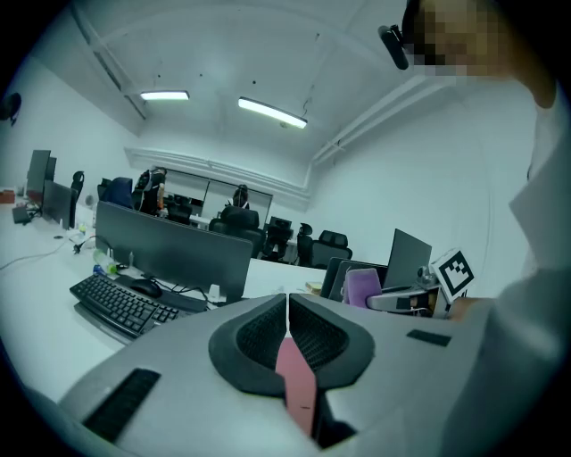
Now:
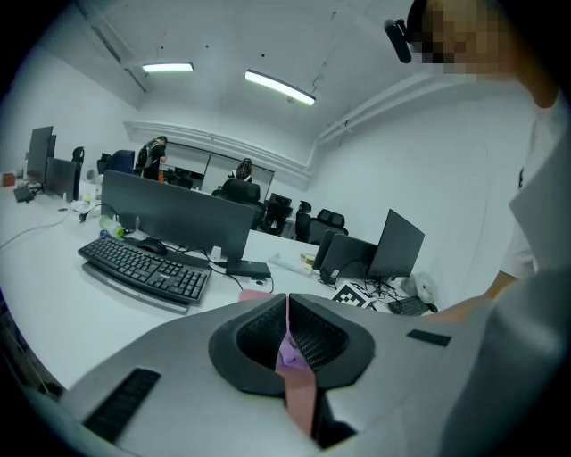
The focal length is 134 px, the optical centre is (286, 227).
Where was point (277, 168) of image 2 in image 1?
[275, 191]
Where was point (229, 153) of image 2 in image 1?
[227, 179]
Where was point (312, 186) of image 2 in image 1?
[311, 207]
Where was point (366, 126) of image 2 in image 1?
[358, 143]
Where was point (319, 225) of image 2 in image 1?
[322, 247]
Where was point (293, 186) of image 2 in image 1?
[292, 208]
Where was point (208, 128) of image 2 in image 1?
[206, 155]
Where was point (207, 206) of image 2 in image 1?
[203, 241]
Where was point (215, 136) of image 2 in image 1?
[213, 163]
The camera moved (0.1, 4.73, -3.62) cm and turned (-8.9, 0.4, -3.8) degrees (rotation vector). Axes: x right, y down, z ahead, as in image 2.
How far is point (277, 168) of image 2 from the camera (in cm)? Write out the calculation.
Match in image 1: (275, 191)
Lens distortion: small
Without the rotation = (275, 191) rotated by (8.9, -0.4, 3.8) degrees = (277, 167)
Disparity in y = 167 - 168 = -1 px, too small to triangulate
Depth: about 326.2 cm
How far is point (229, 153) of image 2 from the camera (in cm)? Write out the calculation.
Match in image 1: (227, 179)
Lens distortion: too large to triangulate
Depth: about 294.8 cm
